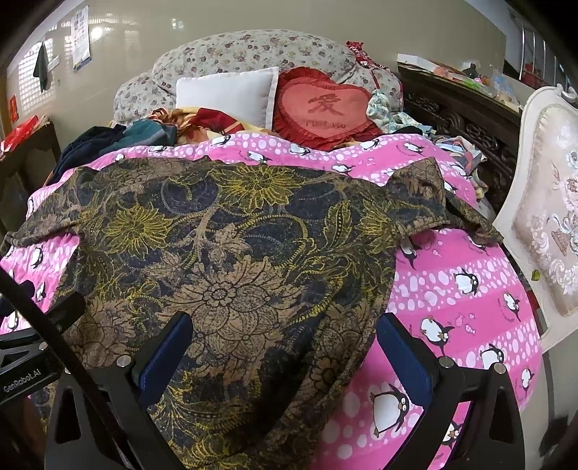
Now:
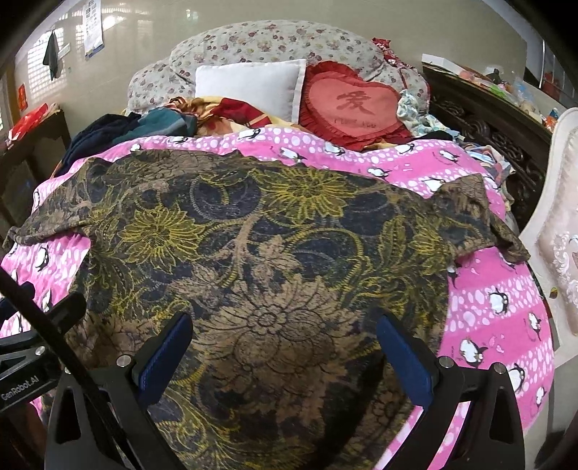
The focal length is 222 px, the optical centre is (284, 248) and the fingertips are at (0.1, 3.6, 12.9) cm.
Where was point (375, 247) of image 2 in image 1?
[320, 229]
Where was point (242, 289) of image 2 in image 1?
[200, 270]
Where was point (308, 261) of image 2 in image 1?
[257, 244]
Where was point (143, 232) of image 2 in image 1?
[123, 227]
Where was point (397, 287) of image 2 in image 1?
[338, 263]
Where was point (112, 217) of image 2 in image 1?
[97, 217]
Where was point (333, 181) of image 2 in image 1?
[281, 175]
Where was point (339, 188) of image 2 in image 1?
[287, 180]
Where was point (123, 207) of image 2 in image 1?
[107, 208]
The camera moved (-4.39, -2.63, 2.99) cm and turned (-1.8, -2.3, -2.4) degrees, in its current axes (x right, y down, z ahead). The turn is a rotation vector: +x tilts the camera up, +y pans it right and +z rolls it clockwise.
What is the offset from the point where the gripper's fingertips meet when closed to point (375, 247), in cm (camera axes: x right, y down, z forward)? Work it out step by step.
In image 1: (320, 229)
Lens distortion: too large to triangulate
Depth by eye ≈ 22.1 cm
Right of the camera ≈ 9.6 cm
Down from the camera ≈ -0.1 cm
From the fingertips = (right, down, depth) − fingertips = (9.6, -0.1, 22.1) − (0.1, 3.6, 12.9) = (9.5, -3.7, 9.2) cm
Between the fingers? no
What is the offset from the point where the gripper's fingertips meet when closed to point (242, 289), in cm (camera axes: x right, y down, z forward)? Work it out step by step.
In image 1: (200, 270)
Lens distortion: too large to triangulate
Depth by eye ≈ 20.5 cm
Right of the camera ≈ -4.0 cm
Down from the camera ≈ 3.9 cm
From the fingertips = (right, down, depth) − fingertips = (-4.0, 3.9, 20.5) − (0.1, 3.6, 12.9) = (-4.1, 0.3, 7.6) cm
Between the fingers? no
